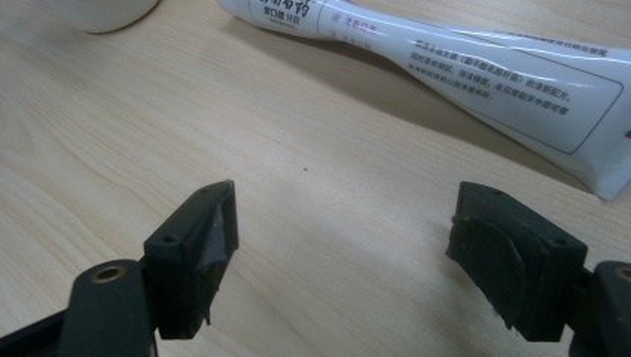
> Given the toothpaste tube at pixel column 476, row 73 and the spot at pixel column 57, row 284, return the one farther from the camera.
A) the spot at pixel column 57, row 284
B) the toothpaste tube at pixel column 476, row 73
A
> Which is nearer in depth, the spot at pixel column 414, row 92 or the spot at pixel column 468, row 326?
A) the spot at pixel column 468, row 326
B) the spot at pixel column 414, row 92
A
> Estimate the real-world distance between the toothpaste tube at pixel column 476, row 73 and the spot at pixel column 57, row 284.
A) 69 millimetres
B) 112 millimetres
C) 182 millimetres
C
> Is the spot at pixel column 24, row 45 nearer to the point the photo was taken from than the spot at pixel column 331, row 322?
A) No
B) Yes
A
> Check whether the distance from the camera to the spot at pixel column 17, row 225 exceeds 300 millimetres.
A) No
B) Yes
A
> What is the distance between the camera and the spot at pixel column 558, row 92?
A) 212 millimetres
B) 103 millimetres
B
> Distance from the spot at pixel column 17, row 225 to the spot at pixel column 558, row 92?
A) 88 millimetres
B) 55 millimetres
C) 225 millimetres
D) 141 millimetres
C
